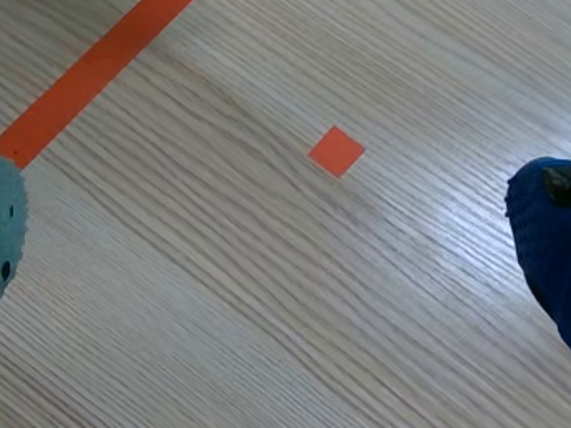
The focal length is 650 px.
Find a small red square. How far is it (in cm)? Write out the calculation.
Location: (337, 151)
Opposite edges: (323, 167), (349, 137)
Apparent span = sqrt((349 - 323)^2 + (167 - 137)^2) = 40 px
True span ≈ 2.0 cm
Distance = focal length * true span / apparent span = 650 * 2.0 / 40 = 32.5 cm
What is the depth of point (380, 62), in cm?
33.6
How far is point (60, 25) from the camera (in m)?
0.33
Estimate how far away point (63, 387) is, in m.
0.27
